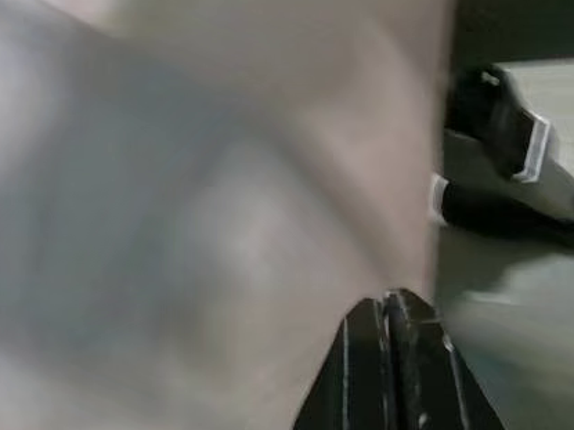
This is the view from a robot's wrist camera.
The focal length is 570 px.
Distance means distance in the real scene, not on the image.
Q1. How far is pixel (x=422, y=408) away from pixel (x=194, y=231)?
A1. 6.0 cm or so.

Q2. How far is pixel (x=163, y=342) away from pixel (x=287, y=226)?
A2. 3.3 cm or so.

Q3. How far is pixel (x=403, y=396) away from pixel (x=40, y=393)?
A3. 7.0 cm or so.

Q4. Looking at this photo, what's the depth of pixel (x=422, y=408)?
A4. Pixel (x=422, y=408) sits about 7.1 cm away.

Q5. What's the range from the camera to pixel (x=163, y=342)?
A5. It's 10.8 cm away.

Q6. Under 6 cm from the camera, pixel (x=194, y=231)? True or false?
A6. false

